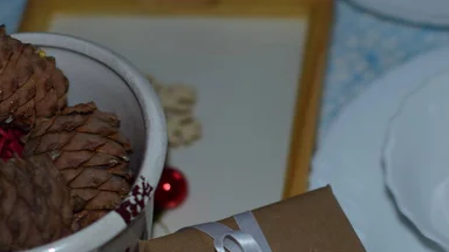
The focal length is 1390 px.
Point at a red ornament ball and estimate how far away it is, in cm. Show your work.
Position in the image: (171, 189)
Edge pixels: (162, 210), (177, 169)
Size in pixels = √((177 - 162)² + (210 - 169)²) = 44 px
Real size ≈ 2.6 cm
Depth = focal length × real size / size in pixels = 1390 × 2.6 / 44 = 82.1 cm
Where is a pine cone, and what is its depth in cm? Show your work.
Position in the image: (86, 158)
Edge pixels: (62, 110), (113, 209)
Size in pixels = √((113 - 62)² + (209 - 110)²) = 111 px
Real size ≈ 5.6 cm
Depth = focal length × real size / size in pixels = 1390 × 5.6 / 111 = 70.1 cm
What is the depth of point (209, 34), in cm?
91.1
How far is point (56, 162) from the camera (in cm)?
69.9
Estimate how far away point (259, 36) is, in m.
0.905
